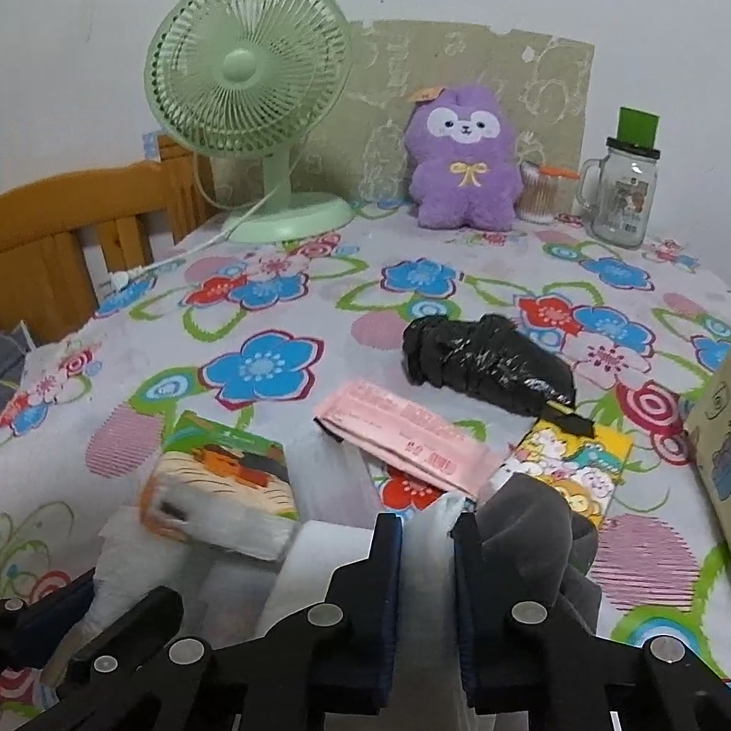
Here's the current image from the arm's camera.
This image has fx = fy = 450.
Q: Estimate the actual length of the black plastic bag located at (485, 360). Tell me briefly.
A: Roughly 10.6 cm at its longest.
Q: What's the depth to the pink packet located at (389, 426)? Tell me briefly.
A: Maybe 21.5 cm.
